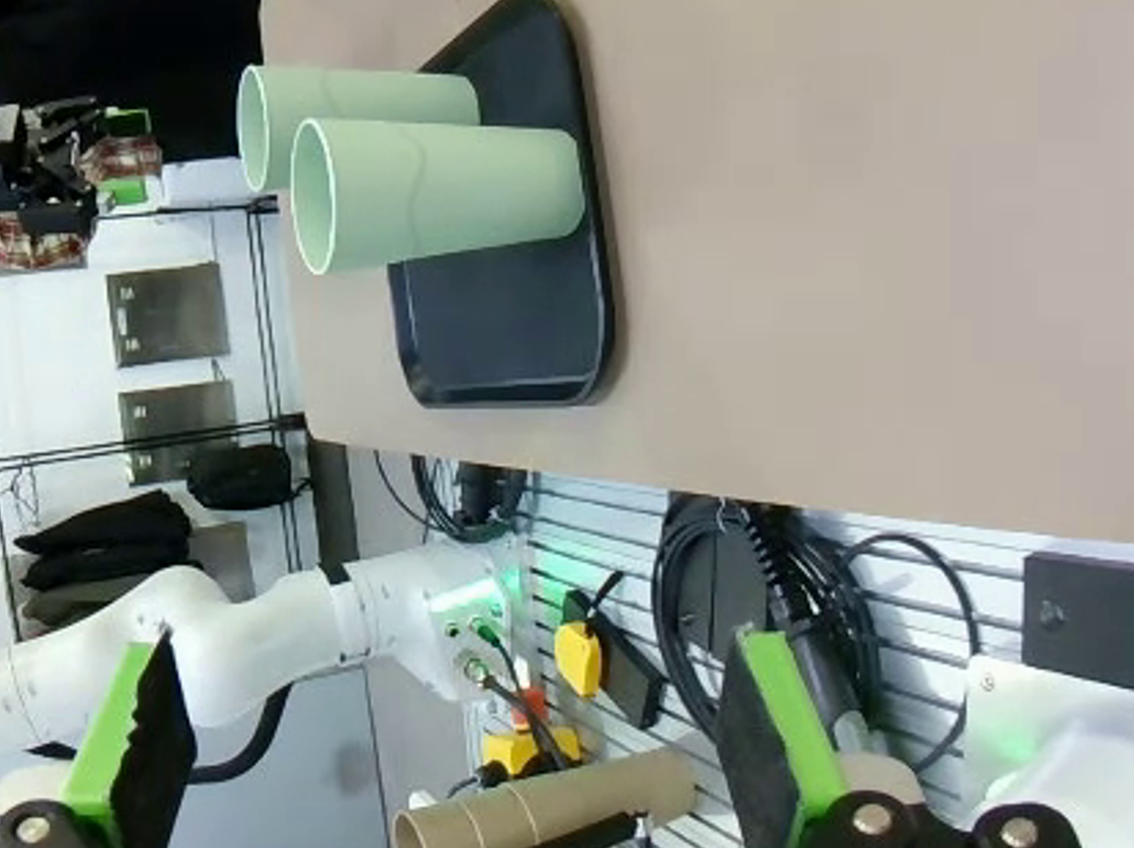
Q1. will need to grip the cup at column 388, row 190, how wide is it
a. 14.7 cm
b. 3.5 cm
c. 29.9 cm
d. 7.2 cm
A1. d.

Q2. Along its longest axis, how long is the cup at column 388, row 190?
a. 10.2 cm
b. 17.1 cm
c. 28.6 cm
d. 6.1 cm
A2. b.

